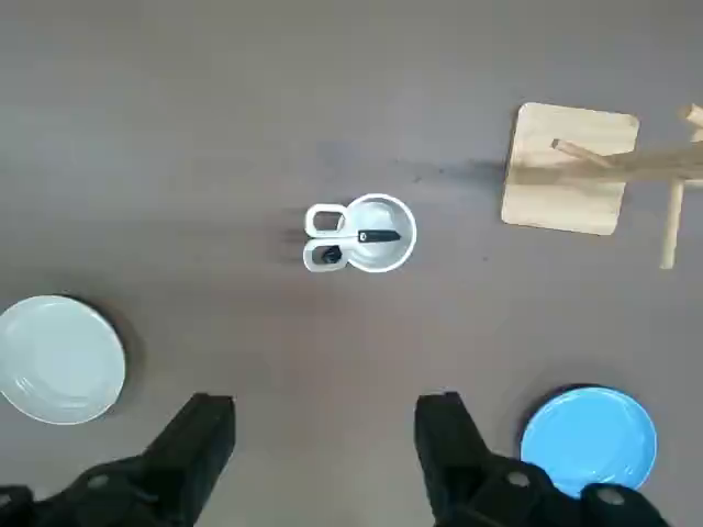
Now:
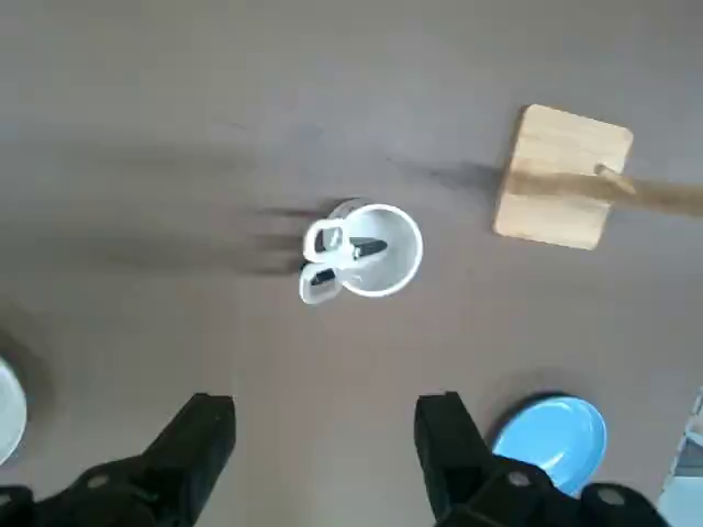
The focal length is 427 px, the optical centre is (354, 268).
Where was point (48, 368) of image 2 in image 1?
[141, 337]
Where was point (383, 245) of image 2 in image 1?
[395, 235]
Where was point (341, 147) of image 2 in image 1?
[355, 155]
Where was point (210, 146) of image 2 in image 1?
[253, 162]
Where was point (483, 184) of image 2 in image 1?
[491, 179]
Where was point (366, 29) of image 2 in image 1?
[369, 59]
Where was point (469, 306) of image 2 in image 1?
[485, 292]
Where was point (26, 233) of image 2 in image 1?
[129, 234]
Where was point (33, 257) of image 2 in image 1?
[132, 252]
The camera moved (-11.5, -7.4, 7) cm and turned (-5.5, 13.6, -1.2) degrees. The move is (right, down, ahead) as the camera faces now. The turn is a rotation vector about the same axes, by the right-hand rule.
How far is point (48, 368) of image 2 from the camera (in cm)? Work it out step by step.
In image 1: (141, 337)
Lens distortion: small
Without the rotation = (141, 337) rotated by (5.5, -13.6, 1.2) degrees = (-3, 297)
Disparity in y = 297 - 368 = -71 px
Pixels from centre = 297 - 268 = 29 px
Depth = (focal length * move down - pixels from centre * move ahead) / disparity = (427 * (-7.4) - 29 * 7) / (-71) = (-3159.8 - 203) / (-71) = -3362.8 / (-71) = 47.4 cm
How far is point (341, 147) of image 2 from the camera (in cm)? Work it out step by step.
In image 1: (355, 155)
Lens distortion: small
Without the rotation = (355, 155) rotated by (5.5, -13.6, 1.2) degrees = (253, 105)
Disparity in x = 253 - 341 = -88 px
Pixels from centre = 253 - 354 = -101 px
Depth = (focal length * move right - pixels from centre * move ahead) / disparity = (427 * (-11.5) - (-101) * 7) / (-88) = (-4910.5 - (-707)) / (-88) = -4203.5 / (-88) = 47.8 cm
